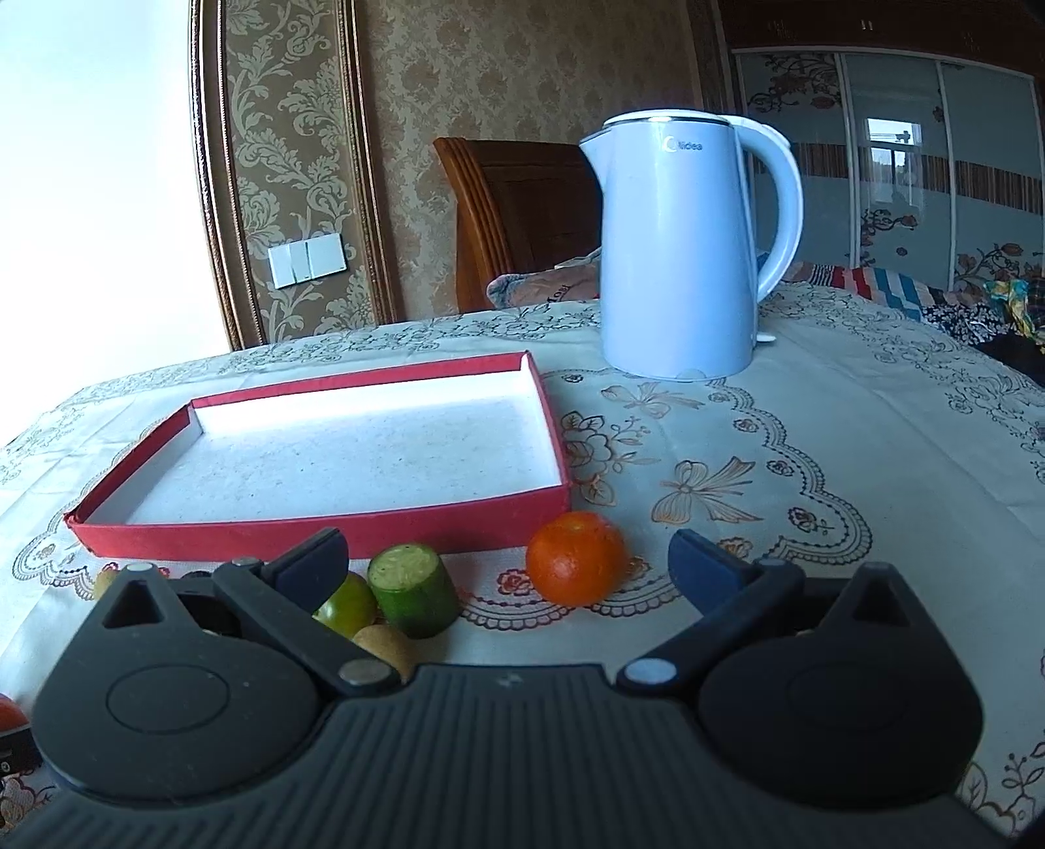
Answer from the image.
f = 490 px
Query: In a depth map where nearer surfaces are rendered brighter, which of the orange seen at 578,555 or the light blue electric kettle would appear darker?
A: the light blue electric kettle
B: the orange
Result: A: the light blue electric kettle
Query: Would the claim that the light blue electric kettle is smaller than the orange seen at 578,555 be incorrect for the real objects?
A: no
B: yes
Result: B: yes
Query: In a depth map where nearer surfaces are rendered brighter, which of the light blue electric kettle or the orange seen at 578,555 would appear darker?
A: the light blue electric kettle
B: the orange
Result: A: the light blue electric kettle
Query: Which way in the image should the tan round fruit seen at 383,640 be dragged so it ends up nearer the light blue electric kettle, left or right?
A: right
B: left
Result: A: right
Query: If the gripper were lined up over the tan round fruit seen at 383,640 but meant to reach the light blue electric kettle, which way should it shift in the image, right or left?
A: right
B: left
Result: A: right
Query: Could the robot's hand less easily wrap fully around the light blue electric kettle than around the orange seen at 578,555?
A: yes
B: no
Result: A: yes
